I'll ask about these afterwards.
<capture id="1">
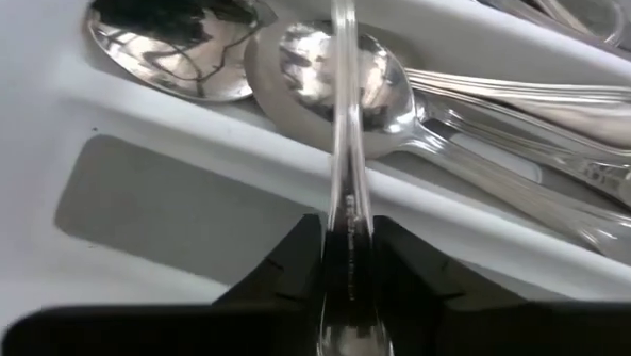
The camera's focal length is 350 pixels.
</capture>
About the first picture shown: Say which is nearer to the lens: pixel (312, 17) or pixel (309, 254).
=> Pixel (309, 254).
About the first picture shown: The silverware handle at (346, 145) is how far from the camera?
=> 9.9 cm.
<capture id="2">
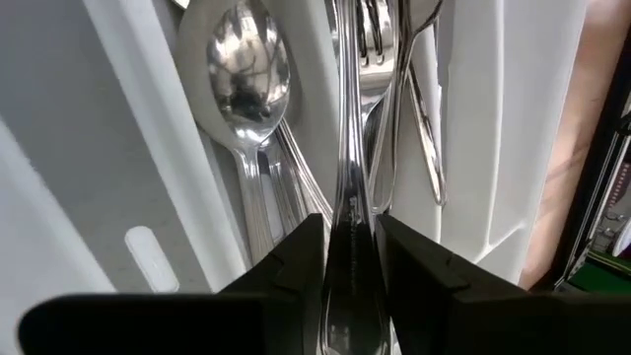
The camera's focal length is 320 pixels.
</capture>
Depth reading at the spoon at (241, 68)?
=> 11.6 cm.
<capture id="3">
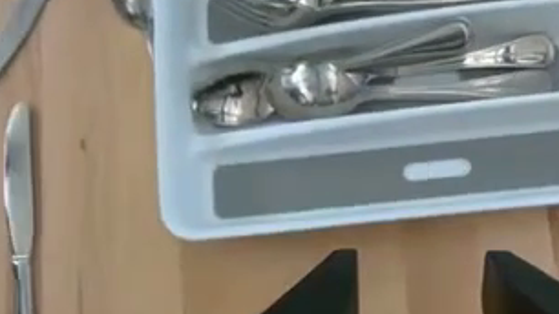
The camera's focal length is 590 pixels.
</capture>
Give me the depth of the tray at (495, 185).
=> 35.7 cm.
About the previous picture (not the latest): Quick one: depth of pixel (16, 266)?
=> 11.5 cm.
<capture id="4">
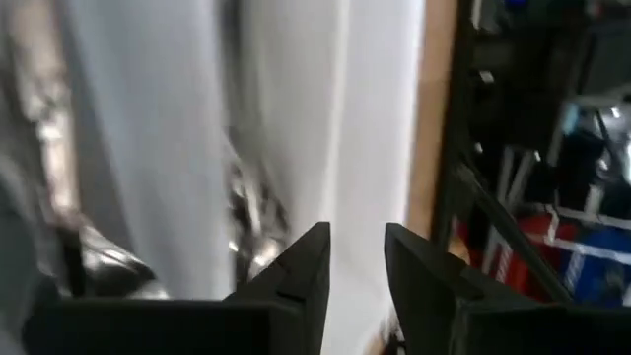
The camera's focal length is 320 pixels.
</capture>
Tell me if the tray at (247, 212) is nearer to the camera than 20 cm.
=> Yep.
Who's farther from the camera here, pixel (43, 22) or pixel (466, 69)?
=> Pixel (466, 69).
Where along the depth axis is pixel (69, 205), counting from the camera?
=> 8.3 cm.
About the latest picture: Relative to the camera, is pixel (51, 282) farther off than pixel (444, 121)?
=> Nope.
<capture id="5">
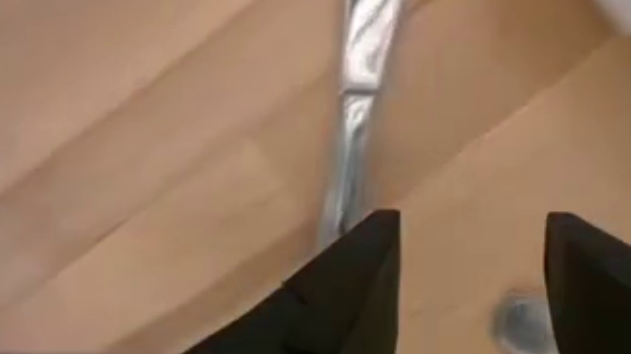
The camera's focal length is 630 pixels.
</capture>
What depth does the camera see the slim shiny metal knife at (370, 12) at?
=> 20.3 cm.
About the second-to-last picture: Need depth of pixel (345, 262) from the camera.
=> 22.6 cm.
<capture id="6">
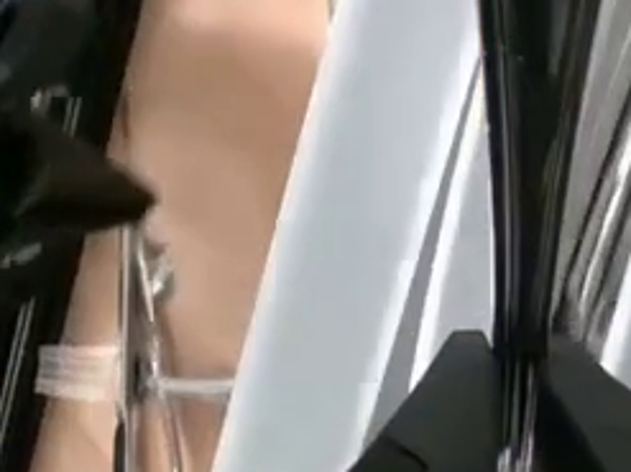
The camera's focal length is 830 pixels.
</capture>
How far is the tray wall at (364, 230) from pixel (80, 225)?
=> 13.4 cm.
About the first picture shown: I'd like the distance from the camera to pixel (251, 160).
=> 10.8 cm.
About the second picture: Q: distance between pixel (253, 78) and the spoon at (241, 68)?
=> 0.5 cm.
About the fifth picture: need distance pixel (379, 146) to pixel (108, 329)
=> 10.3 cm.
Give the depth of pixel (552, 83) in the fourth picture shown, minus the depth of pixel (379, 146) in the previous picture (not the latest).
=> 15.7 cm.
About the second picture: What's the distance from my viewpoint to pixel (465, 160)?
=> 22.7 cm.
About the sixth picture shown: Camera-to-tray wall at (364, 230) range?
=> 26.9 cm.
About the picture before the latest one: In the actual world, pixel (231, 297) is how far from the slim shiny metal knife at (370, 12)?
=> 10.2 cm.
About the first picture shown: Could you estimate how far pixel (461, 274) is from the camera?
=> 6.8 cm.
